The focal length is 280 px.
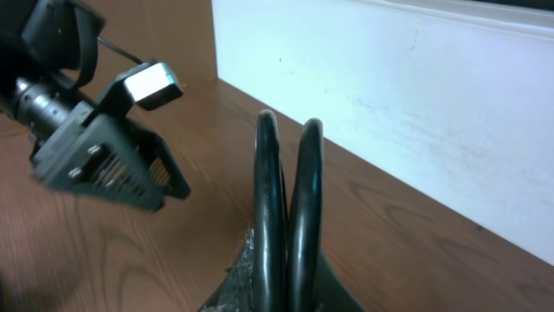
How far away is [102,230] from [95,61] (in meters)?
0.388

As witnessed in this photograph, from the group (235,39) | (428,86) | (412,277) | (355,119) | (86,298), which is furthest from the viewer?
(235,39)

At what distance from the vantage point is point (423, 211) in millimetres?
601

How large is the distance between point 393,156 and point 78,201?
710 millimetres

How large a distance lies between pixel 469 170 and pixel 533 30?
0.256 m

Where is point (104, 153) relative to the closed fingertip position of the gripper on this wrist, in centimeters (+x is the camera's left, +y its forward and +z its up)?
(12.9, 11.7, 3.5)

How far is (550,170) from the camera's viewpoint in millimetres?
459

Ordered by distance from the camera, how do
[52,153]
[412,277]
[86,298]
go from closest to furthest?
[52,153] < [86,298] < [412,277]

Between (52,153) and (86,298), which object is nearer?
(52,153)

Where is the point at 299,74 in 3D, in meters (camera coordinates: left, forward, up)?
(-0.070, 0.794, 0.227)

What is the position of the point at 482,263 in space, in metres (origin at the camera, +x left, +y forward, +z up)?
(-0.378, 0.505, -0.197)

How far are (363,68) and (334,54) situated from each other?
0.288 ft

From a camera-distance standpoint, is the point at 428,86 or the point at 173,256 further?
the point at 428,86

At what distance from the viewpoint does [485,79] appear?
47.5cm

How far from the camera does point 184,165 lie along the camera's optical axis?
0.691m

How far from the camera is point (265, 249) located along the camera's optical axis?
6.7 centimetres

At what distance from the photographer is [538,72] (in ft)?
1.385

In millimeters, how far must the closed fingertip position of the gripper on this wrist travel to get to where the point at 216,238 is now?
465

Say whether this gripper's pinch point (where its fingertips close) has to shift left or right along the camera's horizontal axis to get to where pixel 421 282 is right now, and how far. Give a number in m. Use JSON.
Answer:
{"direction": "right", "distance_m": 0.251}

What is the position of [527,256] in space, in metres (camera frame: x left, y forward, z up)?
(-0.472, 0.519, -0.191)

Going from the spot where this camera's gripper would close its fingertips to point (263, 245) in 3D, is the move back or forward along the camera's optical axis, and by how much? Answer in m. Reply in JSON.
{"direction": "back", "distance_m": 0.027}

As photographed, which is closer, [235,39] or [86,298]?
[86,298]

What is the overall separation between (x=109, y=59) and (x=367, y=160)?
0.810m

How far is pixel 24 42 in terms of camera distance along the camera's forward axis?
23.6cm

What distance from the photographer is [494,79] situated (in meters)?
0.465

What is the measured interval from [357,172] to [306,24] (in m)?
0.393

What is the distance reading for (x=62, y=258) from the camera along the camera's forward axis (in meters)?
0.486
